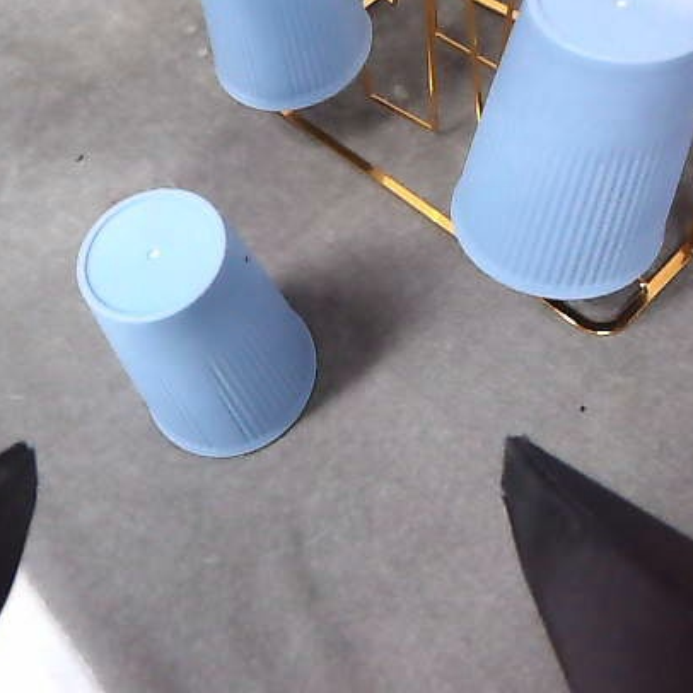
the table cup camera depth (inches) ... 10.3
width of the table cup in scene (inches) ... 2.6
